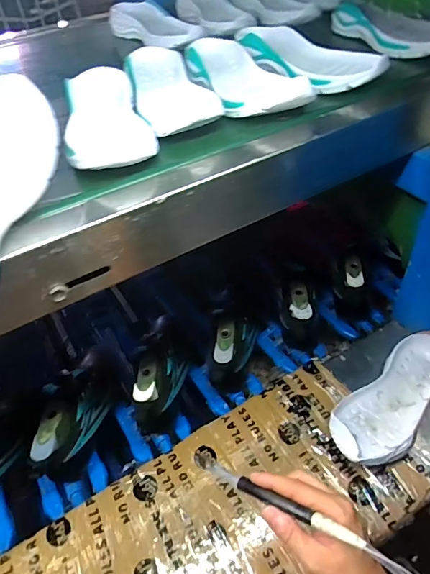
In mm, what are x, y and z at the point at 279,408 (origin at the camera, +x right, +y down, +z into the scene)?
(96, 181, 646)

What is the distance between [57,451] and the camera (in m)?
0.580

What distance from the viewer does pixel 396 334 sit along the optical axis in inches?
28.72

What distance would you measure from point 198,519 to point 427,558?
1.668ft

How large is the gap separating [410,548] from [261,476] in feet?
1.860

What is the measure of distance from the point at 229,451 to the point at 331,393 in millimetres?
178

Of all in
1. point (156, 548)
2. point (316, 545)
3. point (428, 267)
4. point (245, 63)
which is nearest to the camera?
point (316, 545)

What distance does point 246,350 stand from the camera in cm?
71.9

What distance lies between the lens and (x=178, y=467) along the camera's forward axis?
1.940 ft

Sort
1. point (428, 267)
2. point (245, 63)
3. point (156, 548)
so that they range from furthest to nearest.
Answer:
point (428, 267), point (245, 63), point (156, 548)

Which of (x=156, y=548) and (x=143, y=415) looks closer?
(x=156, y=548)

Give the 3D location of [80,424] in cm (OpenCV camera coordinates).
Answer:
(-19.5, 20.0, 62.6)

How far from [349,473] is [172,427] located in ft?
0.880

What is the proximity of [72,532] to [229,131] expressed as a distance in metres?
0.527

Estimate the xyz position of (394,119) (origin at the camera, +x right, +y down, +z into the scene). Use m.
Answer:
(0.220, -0.205, 0.530)

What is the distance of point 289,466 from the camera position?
1.920 feet

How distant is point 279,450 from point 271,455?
0.045 feet

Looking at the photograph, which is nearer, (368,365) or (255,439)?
(255,439)

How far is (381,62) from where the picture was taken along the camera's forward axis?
0.519 meters

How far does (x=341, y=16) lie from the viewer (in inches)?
27.86

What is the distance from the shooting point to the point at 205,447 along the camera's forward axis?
611mm

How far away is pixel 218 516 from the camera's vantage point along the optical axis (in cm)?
54.6
